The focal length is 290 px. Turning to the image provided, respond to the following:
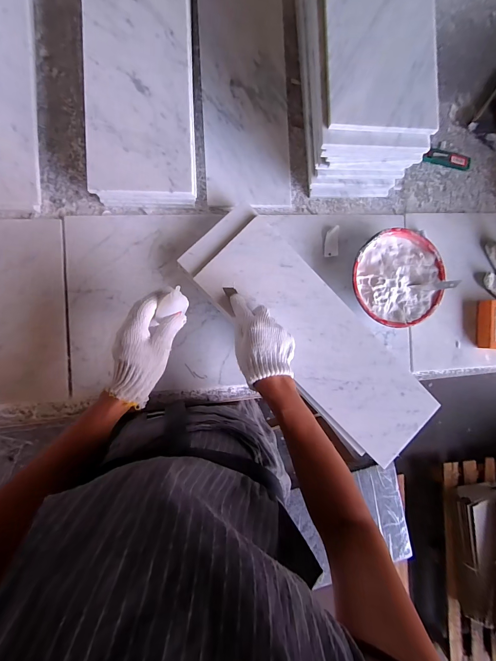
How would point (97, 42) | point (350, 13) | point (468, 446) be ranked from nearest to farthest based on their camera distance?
point (350, 13) < point (97, 42) < point (468, 446)

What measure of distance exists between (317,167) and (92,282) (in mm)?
418

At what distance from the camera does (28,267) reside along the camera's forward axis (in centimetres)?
49.1

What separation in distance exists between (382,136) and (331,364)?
33.3 cm

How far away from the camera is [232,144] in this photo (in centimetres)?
52.9

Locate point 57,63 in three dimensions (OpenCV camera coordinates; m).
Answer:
(-0.331, -0.465, 0.510)

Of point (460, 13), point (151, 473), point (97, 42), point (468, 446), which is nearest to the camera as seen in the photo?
point (151, 473)

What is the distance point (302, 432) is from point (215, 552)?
19.9 centimetres

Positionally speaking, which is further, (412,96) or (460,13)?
(460,13)

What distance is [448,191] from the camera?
58.9cm

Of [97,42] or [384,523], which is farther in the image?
[384,523]

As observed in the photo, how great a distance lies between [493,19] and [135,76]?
2.459 feet

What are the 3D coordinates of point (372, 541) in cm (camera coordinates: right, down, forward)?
(13.0, 22.0, 30.6)

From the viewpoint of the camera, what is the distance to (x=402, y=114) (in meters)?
0.393

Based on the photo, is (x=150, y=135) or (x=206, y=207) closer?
(x=150, y=135)

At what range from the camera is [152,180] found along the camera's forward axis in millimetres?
445

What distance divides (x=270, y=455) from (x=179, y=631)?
11.43 inches

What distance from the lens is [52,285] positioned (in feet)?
1.610

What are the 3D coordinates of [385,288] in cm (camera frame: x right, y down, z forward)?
(23.9, -7.3, 51.3)

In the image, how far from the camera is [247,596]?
176 mm

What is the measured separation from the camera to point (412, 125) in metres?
0.395

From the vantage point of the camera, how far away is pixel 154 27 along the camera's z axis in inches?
17.71

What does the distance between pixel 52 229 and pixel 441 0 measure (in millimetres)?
900
